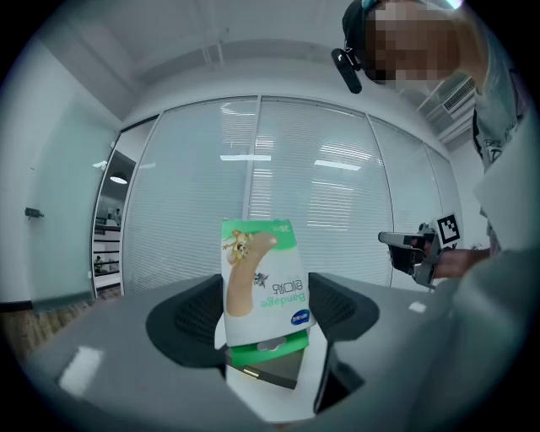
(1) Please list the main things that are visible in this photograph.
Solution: Small box, gripper jaws, table, person, glass partitions, handheld device
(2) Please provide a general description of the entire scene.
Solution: A dark gripper holds a small green and white bandage box above a grey surface in a bright indoor room. A person, whose face is pixelated, is on the right beside a handheld device bearing a black and white square marker. Glass partitions with blinds stand in the background, with an open doorway to the left.
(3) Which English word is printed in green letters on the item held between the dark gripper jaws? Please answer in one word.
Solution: Bandage
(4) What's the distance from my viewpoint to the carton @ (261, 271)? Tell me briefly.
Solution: Somewhere near 0.093 meters.
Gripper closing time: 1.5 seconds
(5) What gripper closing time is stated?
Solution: 1.5 seconds
